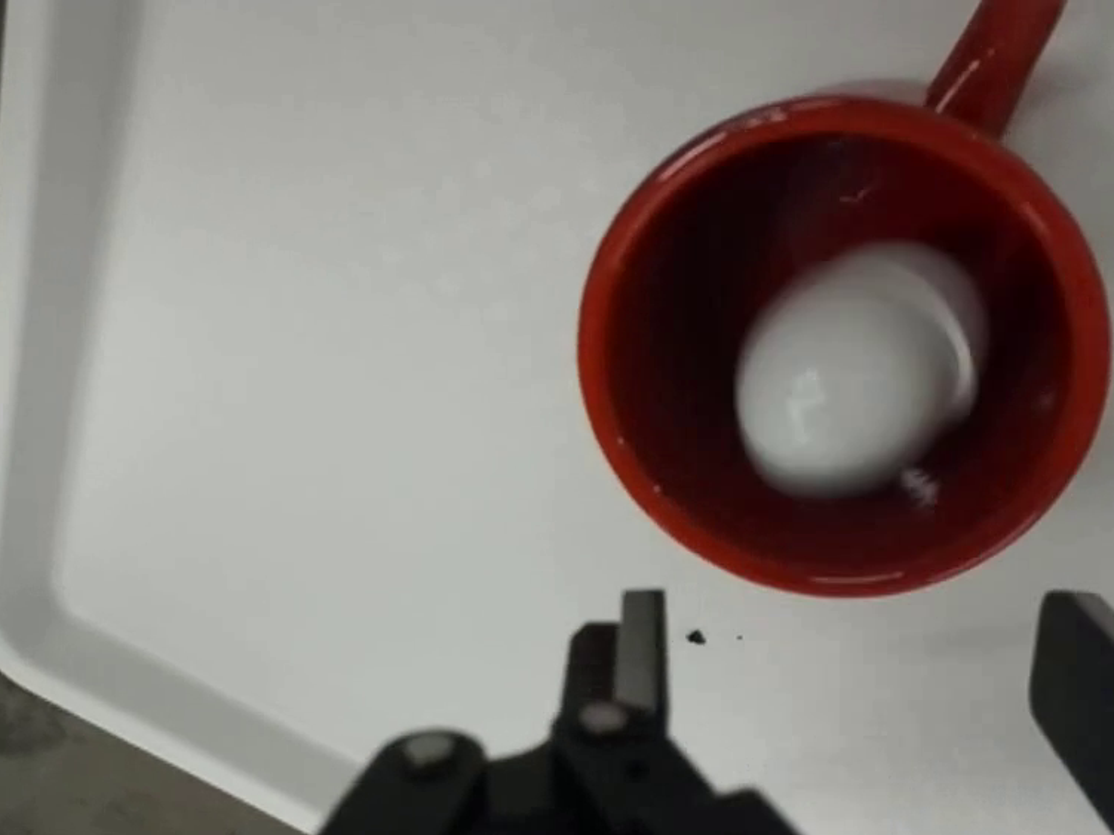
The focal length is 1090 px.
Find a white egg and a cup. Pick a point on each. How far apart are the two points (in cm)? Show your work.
White egg: at (858, 375), depth ≈ 20.3 cm
Cup: at (818, 175), depth ≈ 24.4 cm
Gap across the image ≈ 5.1 cm
Depth gap = 24.4 - 20.3 = 4.1 cm
Distance = √(gap across the image² + depth gap²) = √(5.1² + 4.1²) = 6.5 cm
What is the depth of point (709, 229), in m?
0.249
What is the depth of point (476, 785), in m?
0.112
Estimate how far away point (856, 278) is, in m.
0.211
